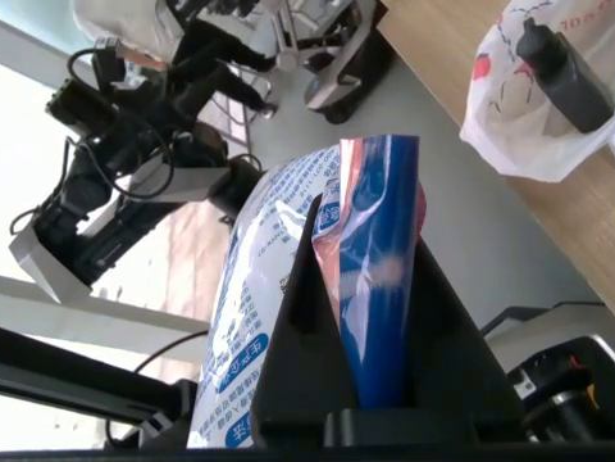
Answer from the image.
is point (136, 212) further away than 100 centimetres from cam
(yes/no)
No.

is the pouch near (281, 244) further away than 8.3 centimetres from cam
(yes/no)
Yes.

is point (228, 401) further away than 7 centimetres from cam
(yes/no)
Yes.

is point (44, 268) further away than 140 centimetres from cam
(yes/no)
No.

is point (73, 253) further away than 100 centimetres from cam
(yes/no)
No.

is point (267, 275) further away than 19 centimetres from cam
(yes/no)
No.

